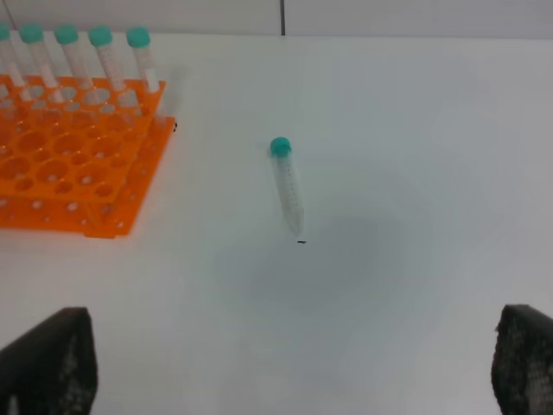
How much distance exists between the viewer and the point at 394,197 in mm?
502

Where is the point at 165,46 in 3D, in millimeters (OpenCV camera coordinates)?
(-146, -209, 682)

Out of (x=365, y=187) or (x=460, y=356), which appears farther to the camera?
(x=365, y=187)

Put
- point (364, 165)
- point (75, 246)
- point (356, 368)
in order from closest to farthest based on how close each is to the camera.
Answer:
point (356, 368)
point (75, 246)
point (364, 165)

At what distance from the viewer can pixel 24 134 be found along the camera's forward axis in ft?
1.666

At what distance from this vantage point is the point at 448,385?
0.385 meters

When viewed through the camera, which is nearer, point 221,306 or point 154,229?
point 221,306

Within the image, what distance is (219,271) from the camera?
0.455 m

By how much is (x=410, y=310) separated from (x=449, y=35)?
0.412m

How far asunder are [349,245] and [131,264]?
0.192m

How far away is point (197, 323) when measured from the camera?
422 mm

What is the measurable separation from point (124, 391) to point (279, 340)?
119 mm

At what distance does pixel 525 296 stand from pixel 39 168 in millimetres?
429

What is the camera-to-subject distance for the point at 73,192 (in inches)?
17.82

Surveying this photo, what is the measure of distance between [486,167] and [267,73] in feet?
0.902

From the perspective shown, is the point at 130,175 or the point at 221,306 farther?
the point at 130,175

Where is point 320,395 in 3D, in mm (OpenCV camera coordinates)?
(30, 135, 382)

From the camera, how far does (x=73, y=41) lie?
506 millimetres

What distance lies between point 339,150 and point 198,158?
0.481 feet

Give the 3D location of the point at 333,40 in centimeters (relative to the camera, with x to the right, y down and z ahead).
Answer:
(7.1, -21.6, 68.0)

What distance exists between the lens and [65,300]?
1.446ft

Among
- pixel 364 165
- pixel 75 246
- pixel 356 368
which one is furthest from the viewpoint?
pixel 364 165

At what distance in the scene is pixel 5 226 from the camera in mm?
489
